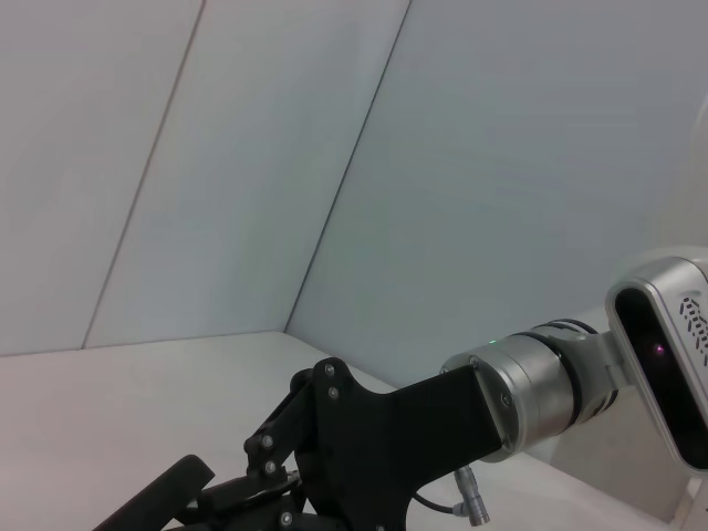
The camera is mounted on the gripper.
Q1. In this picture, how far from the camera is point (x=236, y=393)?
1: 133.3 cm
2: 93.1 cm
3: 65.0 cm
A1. 3

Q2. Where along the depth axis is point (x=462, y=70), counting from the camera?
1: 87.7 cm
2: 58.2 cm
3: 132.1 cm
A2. 1

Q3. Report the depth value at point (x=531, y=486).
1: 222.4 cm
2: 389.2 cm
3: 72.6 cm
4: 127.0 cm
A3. 3

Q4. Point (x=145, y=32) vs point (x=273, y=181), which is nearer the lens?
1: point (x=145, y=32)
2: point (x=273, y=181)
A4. 1

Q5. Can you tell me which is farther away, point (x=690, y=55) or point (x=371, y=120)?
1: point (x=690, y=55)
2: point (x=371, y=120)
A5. 2

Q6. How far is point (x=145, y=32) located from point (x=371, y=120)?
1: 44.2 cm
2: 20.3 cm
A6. 1

